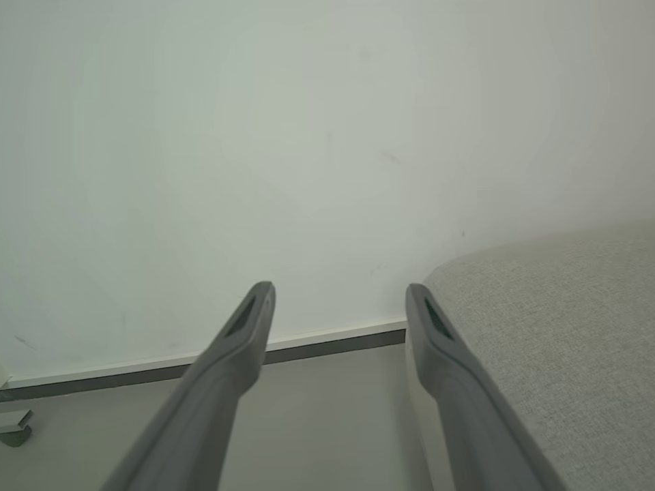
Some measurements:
Which one is more in the foreground, the surface at 219,66 or the surface at 574,270?
Answer:
surface at 574,270
What depth would a depth sensor at the camera report for the surface at 172,128? [cm] Just the number.
Answer:
58.8
From where this photo was taken, how far away is the surface at 231,37? [cm] Just the number.
Answer:
53.4
Which of the surface at 114,332 and the surface at 245,108 is at the front, depth-wise?
Answer:
surface at 245,108
Give me the depth of the surface at 76,198. [cm] Just the number.
Answer:
63.9
Could you work out the distance between the surface at 114,332 and the surface at 219,66? [cm] Just the number.
Answer:
61.3
Distance, the surface at 245,108 to the surface at 76,198? [cm] Just the number.
Answer:
36.2
